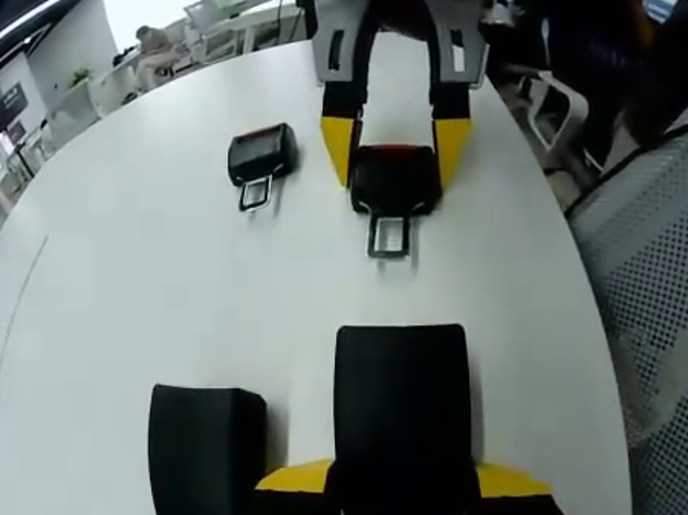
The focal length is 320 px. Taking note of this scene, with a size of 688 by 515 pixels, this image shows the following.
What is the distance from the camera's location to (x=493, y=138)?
0.238 metres

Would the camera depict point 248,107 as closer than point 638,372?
No

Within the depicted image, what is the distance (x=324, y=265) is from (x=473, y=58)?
0.151 metres

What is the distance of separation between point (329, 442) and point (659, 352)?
18.0 cm

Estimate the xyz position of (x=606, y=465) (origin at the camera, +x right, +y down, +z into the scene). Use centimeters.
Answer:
(12.0, 9.4, 8.9)

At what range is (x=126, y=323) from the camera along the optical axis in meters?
0.180

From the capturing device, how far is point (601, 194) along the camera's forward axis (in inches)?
6.29

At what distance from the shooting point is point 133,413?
14.3cm

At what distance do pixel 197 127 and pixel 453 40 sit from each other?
28.3 centimetres

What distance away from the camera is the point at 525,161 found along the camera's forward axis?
21.8cm

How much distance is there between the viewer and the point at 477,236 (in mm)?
177

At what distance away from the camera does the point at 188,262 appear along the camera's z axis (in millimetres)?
199

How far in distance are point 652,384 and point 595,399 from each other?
46mm

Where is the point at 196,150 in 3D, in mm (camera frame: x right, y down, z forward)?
(-149, -110, 289)

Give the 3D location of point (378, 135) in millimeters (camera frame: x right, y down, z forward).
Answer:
(25, -101, 253)

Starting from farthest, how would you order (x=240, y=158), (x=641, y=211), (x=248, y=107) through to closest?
(x=248, y=107)
(x=240, y=158)
(x=641, y=211)

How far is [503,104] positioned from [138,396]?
38.8cm

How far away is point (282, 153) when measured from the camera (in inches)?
8.80

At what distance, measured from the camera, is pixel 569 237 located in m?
0.169

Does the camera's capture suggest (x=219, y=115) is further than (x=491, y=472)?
Yes

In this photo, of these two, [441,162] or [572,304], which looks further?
[441,162]

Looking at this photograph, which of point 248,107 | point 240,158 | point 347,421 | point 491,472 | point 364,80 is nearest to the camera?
point 491,472

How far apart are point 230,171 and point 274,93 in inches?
6.76
